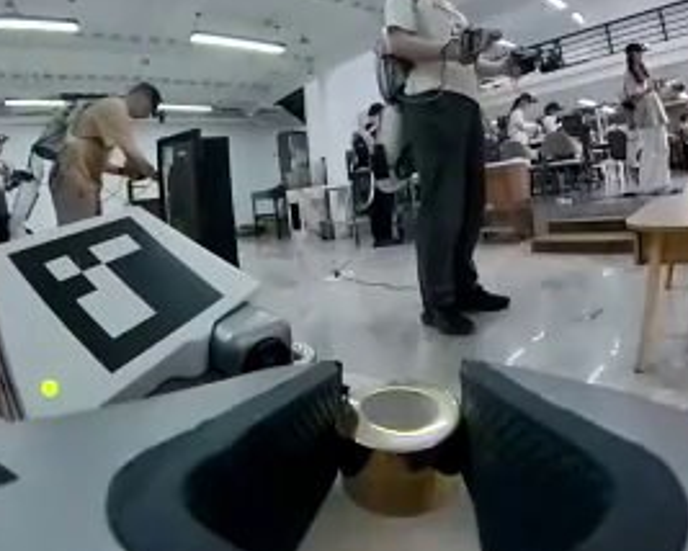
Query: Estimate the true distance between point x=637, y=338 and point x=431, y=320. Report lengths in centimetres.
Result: 87
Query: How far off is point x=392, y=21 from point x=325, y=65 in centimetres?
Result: 372
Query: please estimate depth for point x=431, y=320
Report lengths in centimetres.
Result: 179
